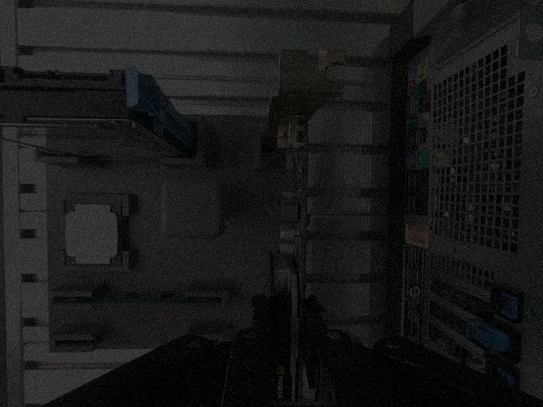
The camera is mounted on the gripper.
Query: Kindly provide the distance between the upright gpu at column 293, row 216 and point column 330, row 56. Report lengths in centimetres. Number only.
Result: 6.9
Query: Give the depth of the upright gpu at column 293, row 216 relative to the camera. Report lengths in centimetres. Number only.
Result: 15.2
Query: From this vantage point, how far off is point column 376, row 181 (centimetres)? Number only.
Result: 30.7
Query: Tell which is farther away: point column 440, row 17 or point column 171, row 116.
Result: point column 440, row 17
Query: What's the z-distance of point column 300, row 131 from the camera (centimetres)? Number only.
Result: 14.4
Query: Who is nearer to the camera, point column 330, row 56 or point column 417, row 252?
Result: point column 330, row 56
